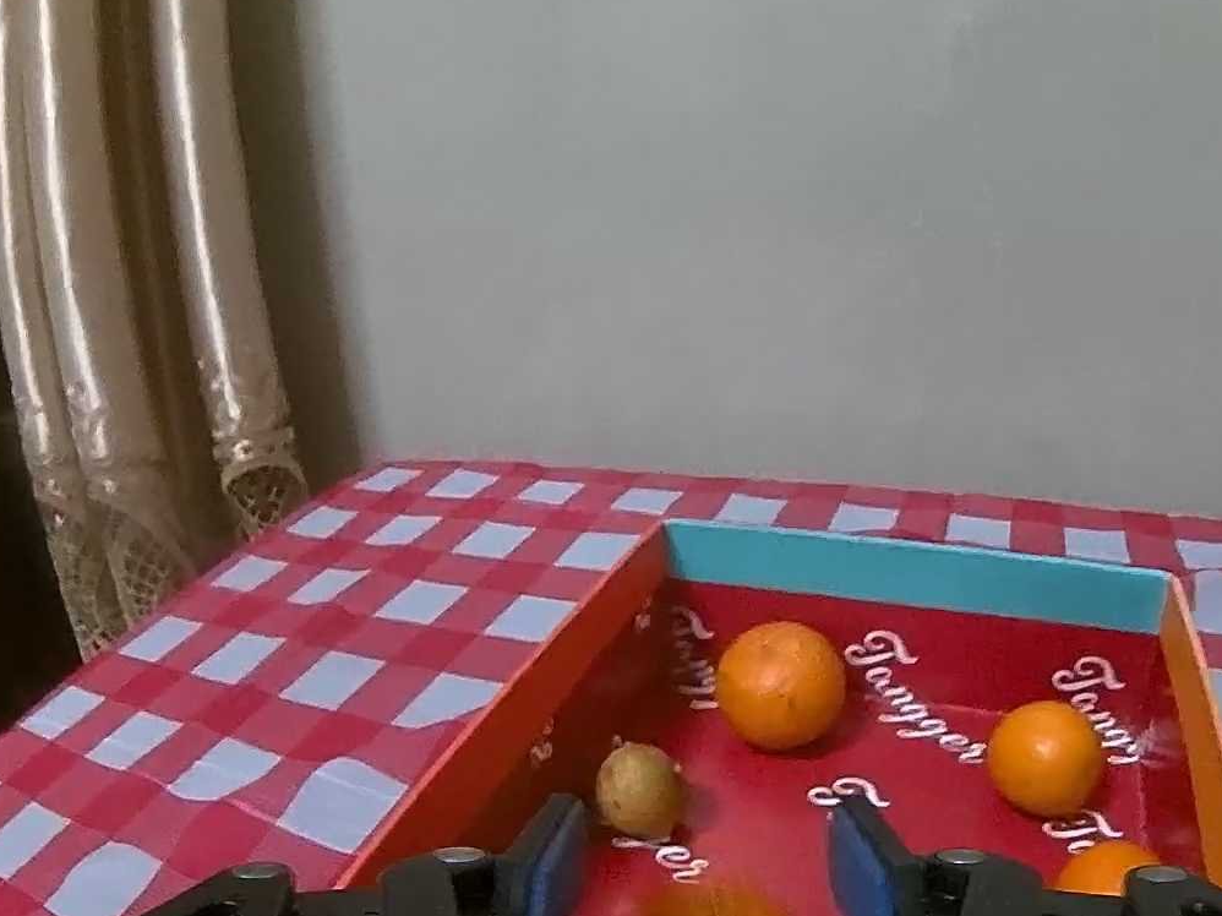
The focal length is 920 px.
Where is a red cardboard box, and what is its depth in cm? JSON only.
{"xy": [912, 574], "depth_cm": 27.7}
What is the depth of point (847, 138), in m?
0.429
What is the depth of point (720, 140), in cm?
45.0
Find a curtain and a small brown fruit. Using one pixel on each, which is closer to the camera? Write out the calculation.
Curtain: pixel (120, 241), depth ≈ 45.8 cm
Small brown fruit: pixel (639, 789), depth ≈ 23.2 cm
Depths: 23.2 < 45.8
Answer: small brown fruit
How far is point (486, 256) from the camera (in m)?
0.522
